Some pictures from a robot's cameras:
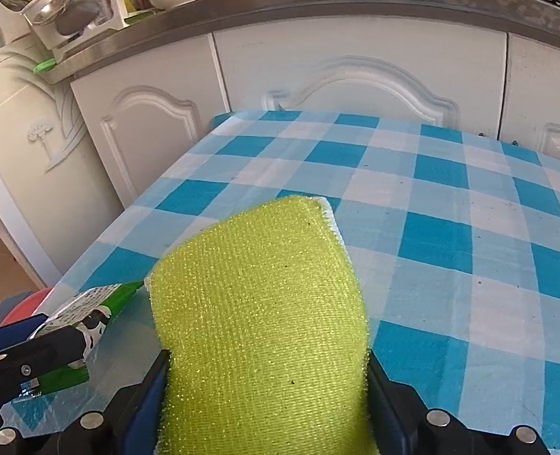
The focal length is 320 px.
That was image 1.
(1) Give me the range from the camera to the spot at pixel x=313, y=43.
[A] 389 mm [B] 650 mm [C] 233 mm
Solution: A
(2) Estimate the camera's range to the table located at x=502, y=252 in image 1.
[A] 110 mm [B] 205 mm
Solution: B
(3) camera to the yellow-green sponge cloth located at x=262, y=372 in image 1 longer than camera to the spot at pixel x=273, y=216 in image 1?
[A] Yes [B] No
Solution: B
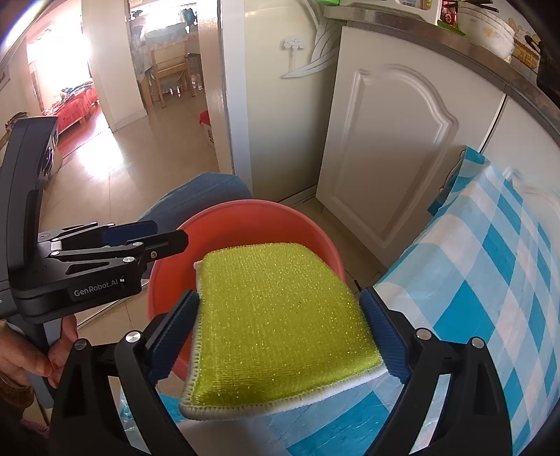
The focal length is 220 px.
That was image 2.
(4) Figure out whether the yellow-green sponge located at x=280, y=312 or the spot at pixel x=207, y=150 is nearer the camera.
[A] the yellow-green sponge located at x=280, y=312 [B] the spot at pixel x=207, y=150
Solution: A
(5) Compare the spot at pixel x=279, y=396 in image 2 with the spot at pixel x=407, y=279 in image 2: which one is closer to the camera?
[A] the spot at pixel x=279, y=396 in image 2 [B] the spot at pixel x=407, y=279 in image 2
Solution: A
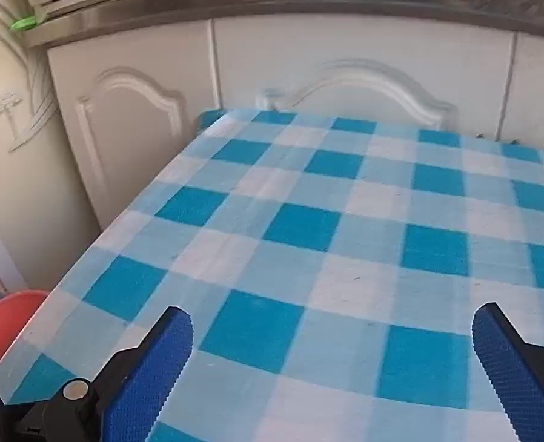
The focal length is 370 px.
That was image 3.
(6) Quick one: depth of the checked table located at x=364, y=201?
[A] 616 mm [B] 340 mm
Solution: B
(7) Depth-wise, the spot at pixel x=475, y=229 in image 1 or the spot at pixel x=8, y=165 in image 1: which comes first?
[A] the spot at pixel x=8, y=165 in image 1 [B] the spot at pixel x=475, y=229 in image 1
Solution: B
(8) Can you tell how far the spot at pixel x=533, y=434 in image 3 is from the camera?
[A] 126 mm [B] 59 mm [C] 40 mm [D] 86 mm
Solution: B
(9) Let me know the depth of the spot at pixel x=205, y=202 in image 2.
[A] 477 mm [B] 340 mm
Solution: B
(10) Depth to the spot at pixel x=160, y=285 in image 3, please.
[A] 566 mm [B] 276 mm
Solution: B
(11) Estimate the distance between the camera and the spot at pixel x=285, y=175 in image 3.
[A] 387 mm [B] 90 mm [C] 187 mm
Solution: A
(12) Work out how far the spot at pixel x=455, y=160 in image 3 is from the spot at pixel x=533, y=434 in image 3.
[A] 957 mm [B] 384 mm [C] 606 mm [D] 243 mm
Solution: B
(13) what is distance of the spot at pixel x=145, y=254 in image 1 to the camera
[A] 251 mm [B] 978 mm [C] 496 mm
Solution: A
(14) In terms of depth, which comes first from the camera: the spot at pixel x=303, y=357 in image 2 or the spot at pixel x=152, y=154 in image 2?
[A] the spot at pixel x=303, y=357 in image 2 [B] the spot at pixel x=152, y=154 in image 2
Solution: A
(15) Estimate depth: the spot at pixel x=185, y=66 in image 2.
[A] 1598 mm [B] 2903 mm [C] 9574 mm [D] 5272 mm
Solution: A
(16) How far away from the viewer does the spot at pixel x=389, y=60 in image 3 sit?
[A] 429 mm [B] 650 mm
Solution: A
